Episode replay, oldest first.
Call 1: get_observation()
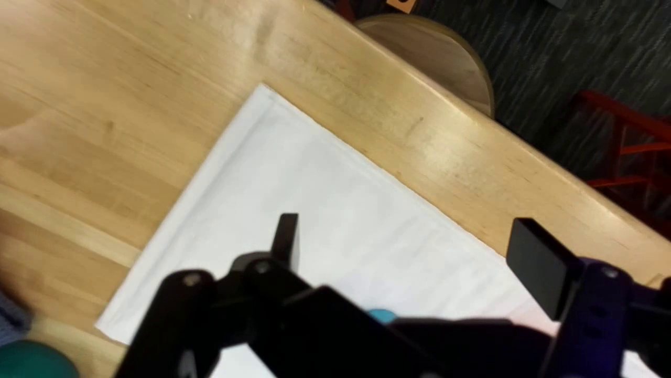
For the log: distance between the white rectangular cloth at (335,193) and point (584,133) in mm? 1359 mm.
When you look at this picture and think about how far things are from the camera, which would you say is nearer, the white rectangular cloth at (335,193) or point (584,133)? The white rectangular cloth at (335,193).
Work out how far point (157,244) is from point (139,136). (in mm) 99 mm.
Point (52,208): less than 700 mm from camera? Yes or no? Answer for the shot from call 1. Yes.
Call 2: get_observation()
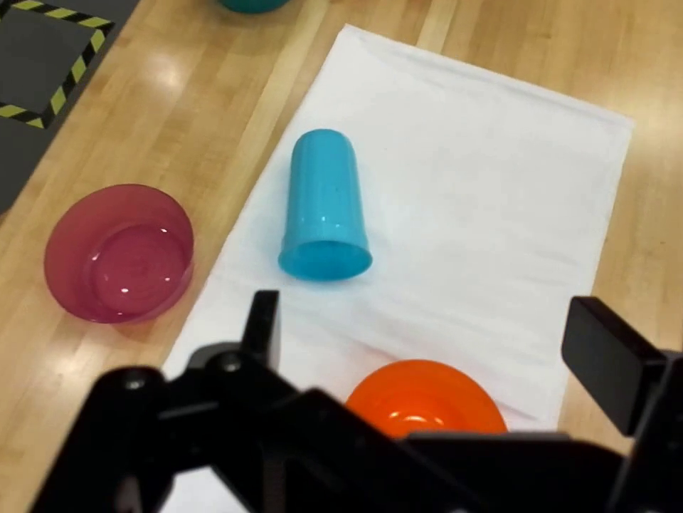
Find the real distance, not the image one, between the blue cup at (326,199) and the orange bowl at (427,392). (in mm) 167 mm.
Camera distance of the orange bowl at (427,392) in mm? 390 mm.
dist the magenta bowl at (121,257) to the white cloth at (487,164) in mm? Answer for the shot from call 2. 356 mm.
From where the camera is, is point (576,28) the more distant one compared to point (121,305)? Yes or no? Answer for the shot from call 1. Yes.
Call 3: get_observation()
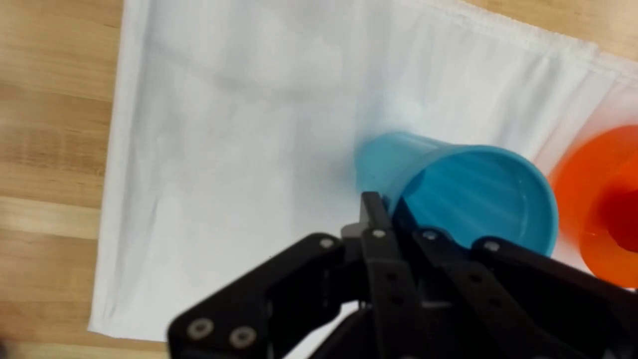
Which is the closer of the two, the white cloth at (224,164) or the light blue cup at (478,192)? The light blue cup.
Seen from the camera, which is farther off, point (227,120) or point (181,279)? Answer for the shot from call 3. Point (181,279).
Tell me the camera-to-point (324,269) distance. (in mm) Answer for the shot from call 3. 113 mm.
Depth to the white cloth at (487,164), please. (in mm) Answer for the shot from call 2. 503 mm.
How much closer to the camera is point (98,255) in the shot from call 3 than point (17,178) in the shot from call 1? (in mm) 51 mm.
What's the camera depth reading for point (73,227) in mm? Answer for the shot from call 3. 264 mm.
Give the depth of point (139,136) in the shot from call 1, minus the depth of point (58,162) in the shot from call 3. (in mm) 62 mm.
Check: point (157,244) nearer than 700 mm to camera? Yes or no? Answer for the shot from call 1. Yes.
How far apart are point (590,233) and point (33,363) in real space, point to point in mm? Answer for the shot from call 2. 506 mm.
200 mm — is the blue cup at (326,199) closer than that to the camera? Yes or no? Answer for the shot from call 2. No.
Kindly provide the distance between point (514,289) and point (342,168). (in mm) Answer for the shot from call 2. 180 mm.
